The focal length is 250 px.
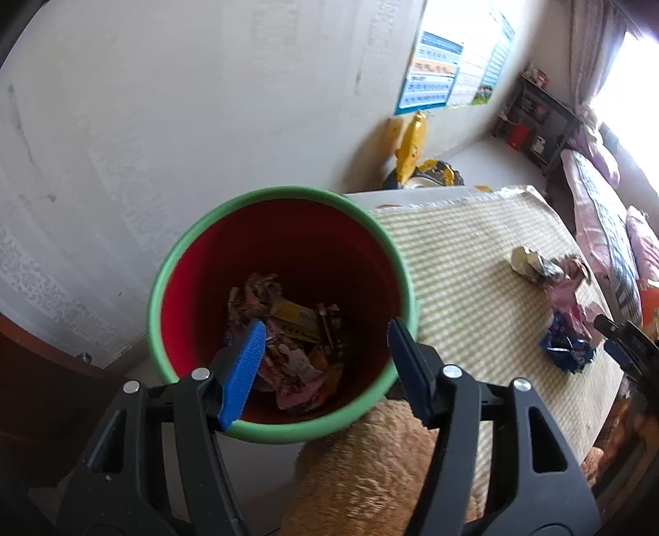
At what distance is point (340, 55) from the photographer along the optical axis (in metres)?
0.362

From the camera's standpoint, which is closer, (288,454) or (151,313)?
(151,313)

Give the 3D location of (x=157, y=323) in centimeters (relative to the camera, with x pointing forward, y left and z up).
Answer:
(17.7, 14.7, -5.6)

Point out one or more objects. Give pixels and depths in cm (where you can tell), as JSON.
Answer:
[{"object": "striped straw mat", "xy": [474, 255], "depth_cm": 29.7}, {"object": "white wall", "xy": [124, 123]}]

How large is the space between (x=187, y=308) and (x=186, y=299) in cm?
1.0

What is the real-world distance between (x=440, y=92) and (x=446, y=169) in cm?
29.7

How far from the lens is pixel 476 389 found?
6.1 cm

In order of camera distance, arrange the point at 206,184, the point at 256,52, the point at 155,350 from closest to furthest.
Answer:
the point at 155,350
the point at 256,52
the point at 206,184

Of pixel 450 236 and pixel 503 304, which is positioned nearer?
pixel 503 304

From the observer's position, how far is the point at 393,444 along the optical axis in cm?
13.6

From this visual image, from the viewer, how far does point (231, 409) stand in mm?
68

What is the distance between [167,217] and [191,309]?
0.210 meters

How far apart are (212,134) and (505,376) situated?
508 mm

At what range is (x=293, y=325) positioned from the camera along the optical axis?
0.312 meters

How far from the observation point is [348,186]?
2.452 feet

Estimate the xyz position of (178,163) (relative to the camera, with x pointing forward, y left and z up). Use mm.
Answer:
(320, 227, 145)

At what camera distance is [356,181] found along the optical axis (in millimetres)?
758

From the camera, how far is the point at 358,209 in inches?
9.90
